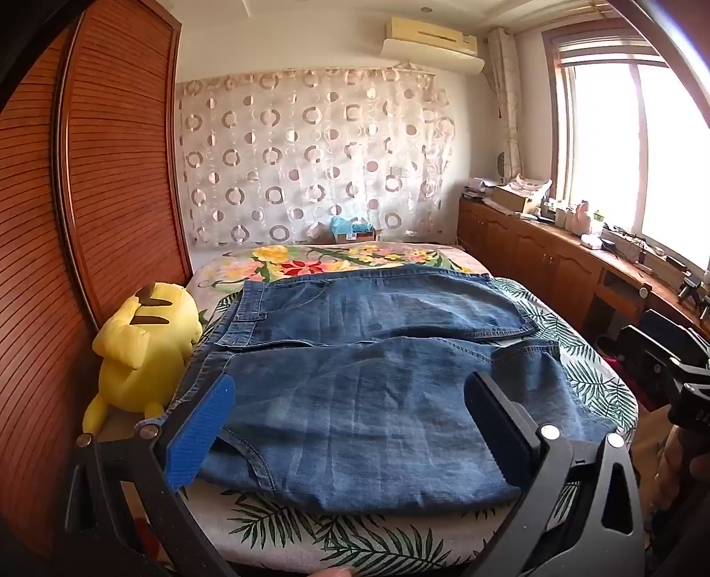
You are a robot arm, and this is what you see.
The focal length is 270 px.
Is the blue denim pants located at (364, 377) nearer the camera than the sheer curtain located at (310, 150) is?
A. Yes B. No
A
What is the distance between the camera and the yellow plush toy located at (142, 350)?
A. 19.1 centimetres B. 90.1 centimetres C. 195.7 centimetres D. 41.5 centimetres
D
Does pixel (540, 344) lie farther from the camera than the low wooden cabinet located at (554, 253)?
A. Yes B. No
B
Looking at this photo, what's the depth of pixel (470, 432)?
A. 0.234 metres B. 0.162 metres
A
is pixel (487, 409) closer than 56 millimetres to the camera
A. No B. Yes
A
